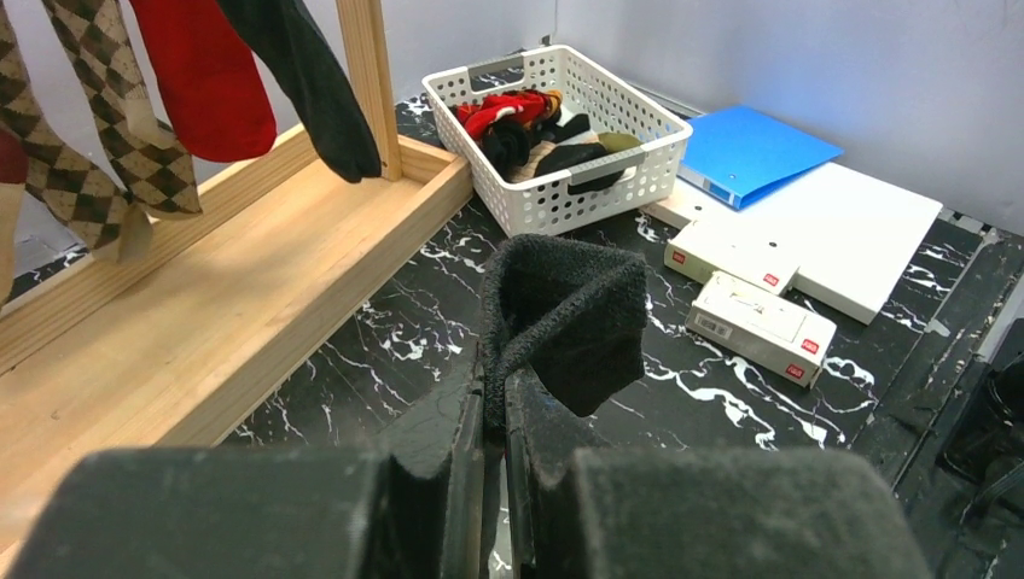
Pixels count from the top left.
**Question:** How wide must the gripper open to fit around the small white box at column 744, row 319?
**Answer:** About 61 millimeters.

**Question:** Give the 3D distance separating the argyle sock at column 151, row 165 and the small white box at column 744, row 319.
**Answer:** About 525 millimeters.

